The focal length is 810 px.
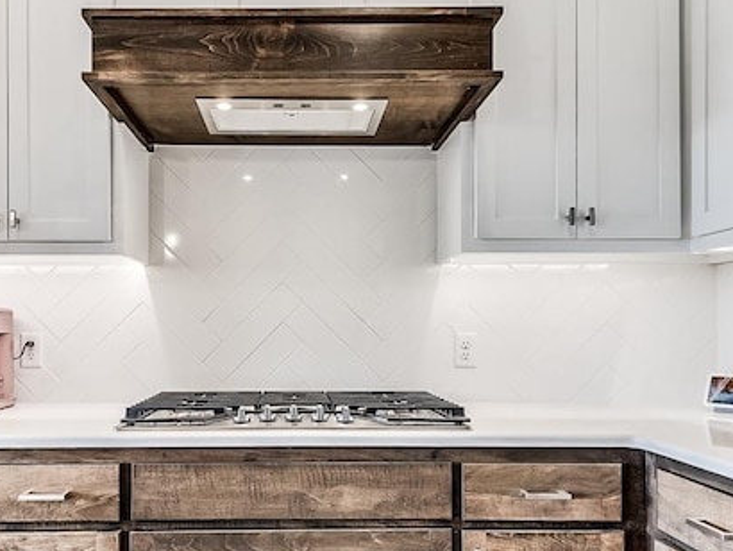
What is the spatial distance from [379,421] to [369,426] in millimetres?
45

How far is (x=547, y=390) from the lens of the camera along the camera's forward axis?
2.49m

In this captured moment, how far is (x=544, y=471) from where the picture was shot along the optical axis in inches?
72.4

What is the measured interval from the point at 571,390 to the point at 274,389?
0.90 metres

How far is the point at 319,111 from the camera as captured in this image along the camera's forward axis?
2.10 meters

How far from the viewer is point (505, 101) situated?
215 cm

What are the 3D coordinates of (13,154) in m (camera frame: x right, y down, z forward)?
(-0.92, -0.32, 2.06)

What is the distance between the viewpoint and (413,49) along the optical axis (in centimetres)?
186

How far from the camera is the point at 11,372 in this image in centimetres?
226

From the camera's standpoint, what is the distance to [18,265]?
2.34 meters

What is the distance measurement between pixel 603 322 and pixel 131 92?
5.01 feet

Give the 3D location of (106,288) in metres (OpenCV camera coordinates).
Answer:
(-0.78, 0.04, 2.39)

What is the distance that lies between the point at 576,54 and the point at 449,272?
2.33ft

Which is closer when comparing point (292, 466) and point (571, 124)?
point (292, 466)

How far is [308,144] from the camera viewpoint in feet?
8.00

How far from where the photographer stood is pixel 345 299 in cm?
246

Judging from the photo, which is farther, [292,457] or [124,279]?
[124,279]

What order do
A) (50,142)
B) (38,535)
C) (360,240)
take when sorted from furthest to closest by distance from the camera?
(360,240) → (50,142) → (38,535)

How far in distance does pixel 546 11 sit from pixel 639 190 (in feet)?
1.72

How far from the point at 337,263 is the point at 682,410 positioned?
1.08 m

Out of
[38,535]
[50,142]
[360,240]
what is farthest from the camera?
[360,240]

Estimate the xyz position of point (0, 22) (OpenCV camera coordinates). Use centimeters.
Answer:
(-95, -66, 206)

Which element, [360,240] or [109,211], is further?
[360,240]
